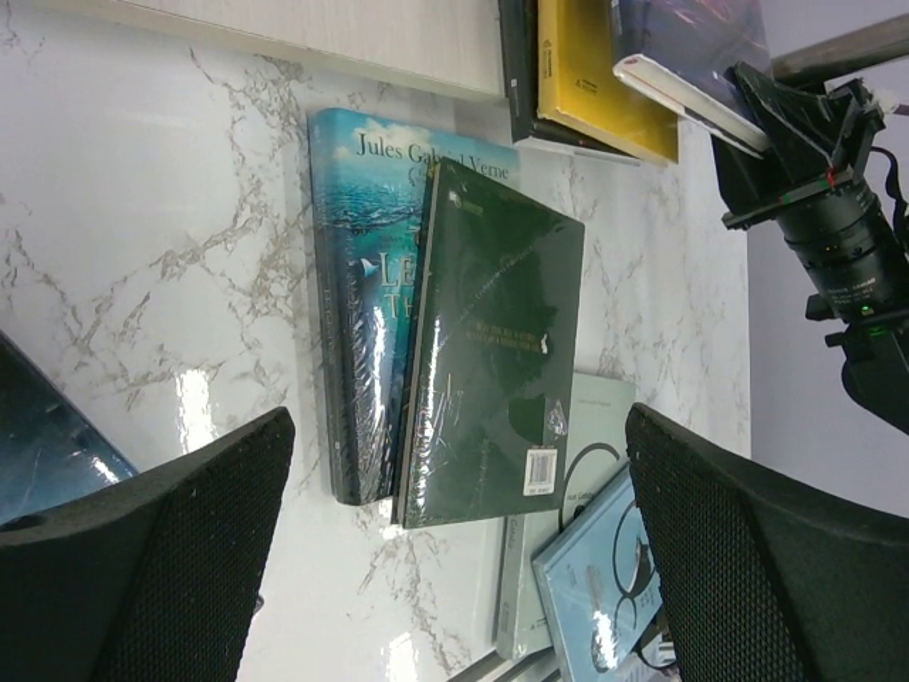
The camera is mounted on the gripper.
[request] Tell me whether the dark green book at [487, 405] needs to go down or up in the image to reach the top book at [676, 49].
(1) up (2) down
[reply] 1
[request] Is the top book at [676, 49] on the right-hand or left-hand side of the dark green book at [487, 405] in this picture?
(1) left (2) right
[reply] 2
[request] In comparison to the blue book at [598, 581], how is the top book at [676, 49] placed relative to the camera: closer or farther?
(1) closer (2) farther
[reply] 1
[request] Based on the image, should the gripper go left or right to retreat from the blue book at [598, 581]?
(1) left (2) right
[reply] 1
